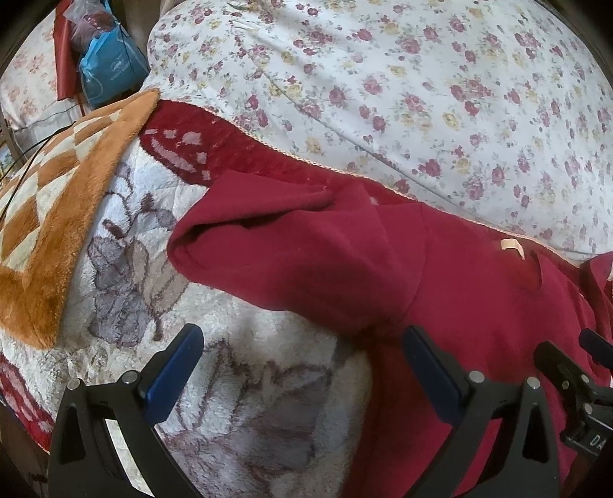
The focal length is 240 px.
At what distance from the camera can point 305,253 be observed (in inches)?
6.56

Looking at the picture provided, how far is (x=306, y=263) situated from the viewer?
6.15 inches

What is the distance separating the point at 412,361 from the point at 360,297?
5.7 cm

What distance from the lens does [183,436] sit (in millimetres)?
108

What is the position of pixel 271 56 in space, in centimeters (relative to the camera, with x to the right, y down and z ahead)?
(-5.1, -32.2, 27.3)

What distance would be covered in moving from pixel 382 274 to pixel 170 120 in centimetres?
32.6

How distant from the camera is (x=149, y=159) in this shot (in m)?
0.21

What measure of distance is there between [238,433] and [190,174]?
0.27m

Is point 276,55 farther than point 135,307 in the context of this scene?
Yes

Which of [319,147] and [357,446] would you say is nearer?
[357,446]

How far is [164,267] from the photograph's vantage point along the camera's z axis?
0.684ft

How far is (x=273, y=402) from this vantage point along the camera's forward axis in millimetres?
122

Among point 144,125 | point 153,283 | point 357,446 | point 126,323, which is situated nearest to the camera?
point 357,446

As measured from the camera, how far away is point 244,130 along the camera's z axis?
0.32m

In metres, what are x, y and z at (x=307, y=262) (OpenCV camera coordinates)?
(0.002, 0.004, 0.157)

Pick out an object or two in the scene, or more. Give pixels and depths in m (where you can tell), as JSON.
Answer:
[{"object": "white fleece blanket", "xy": [238, 383], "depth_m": 0.136}, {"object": "orange checked blanket", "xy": [58, 199]}, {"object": "blue bag", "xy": [107, 69]}]

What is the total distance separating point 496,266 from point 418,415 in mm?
200

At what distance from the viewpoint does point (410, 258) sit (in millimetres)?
190
